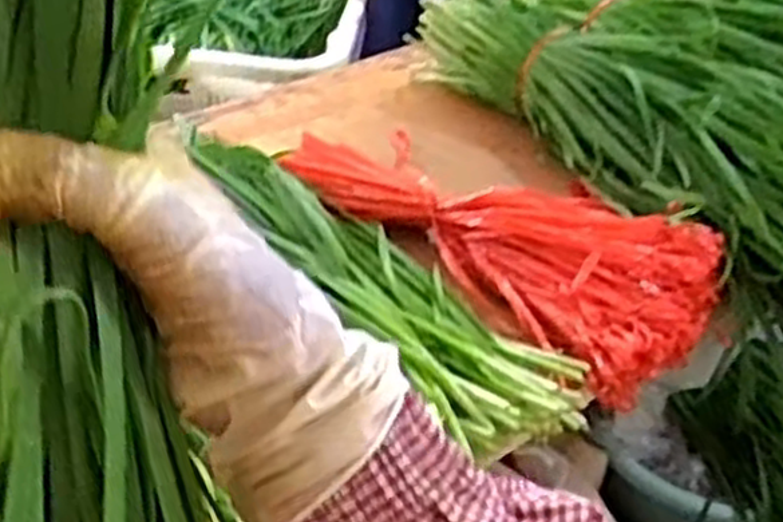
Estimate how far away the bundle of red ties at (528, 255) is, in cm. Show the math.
Opposite edges: (304, 134), (649, 384)
Real span ~ 30.9 cm
Apparent span = sqrt((649 - 304)**2 + (384 - 134)**2) = 426 px
Focal length ~ 990 px
Distance = focal length * real span / apparent span = 990 * 30.9 / 426 = 71.8 cm
